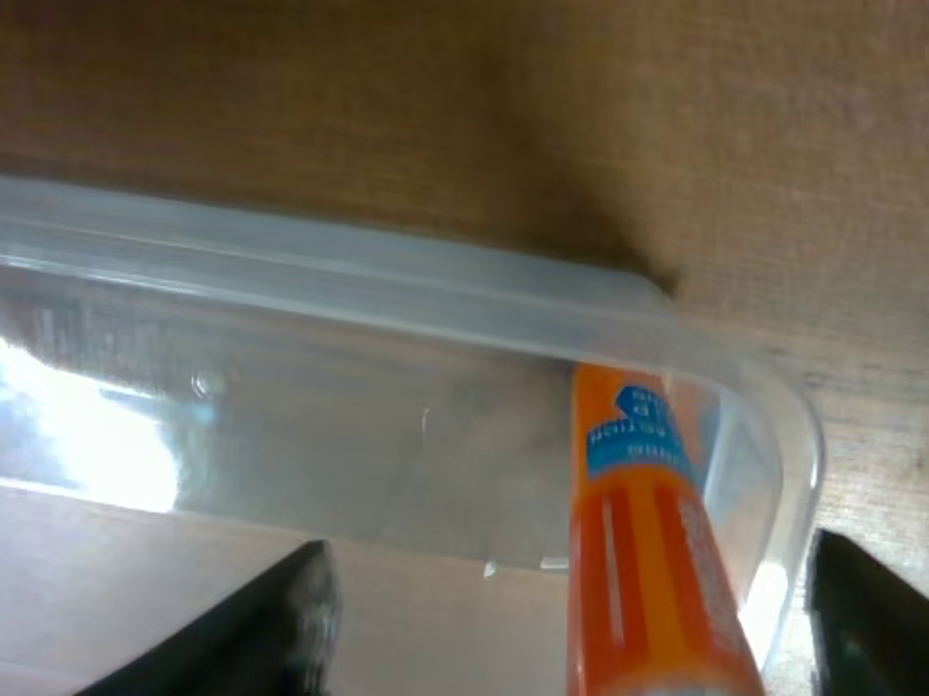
lateral offset of the orange bottle from the gripper fingers in inches? -> 0.6 inches to the right
How much more forward travel do the fingers need to be level with the container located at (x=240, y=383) in inches? -> 4.5 inches
Sideways, where's the container compared to the fingertips in inches? -> 4.1 inches to the left
The orange bottle — depth in inches? -> 3.1 inches
